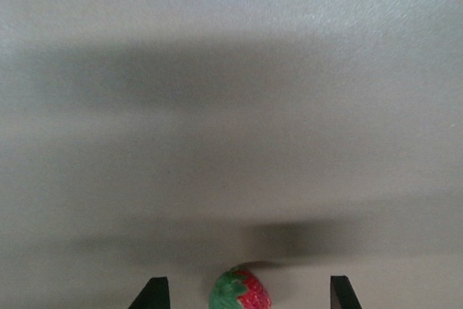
How far must I push the gripper forward so the fingertips line up with the strawberry?
Answer:
0.019 m
What left/right and up/down correction puts the strawberry dead ahead of the jaws?
Answer:
0.007 m to the left, then 0.014 m down
